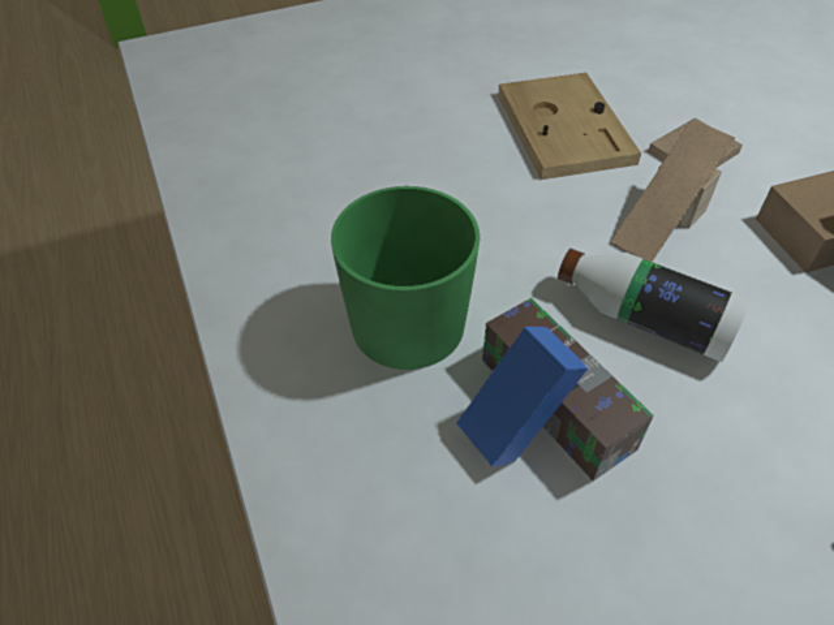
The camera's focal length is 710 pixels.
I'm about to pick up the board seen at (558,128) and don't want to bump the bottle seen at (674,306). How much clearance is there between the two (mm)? 136 mm
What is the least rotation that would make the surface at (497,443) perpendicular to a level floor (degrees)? 37°
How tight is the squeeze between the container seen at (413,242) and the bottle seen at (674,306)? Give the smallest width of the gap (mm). 83 mm
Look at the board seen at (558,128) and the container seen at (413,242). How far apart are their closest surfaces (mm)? 186 mm
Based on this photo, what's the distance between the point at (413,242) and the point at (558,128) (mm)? 265 mm
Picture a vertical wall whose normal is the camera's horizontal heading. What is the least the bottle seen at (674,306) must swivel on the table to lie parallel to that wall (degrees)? 31°
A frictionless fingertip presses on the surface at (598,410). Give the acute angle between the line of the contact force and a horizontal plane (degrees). 90°
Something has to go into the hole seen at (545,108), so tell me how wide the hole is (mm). 28 mm
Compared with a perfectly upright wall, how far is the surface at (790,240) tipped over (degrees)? 0°
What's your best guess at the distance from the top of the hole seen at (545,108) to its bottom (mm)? 8 mm
